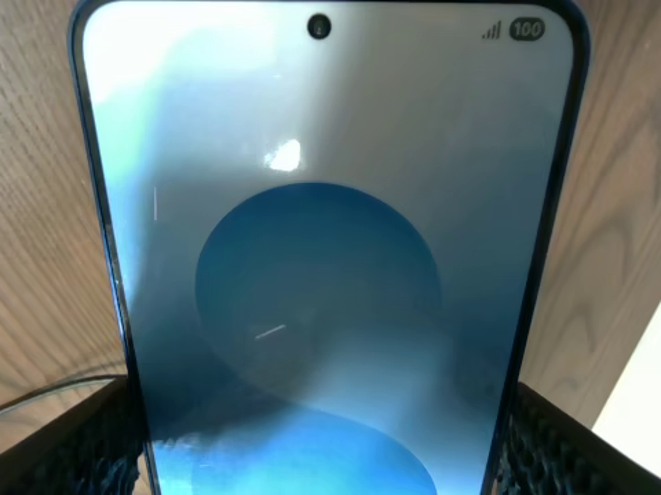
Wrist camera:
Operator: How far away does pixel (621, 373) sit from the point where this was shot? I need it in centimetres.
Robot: 56.4
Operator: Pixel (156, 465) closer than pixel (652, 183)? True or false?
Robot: true
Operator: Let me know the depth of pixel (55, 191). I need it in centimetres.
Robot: 20.8
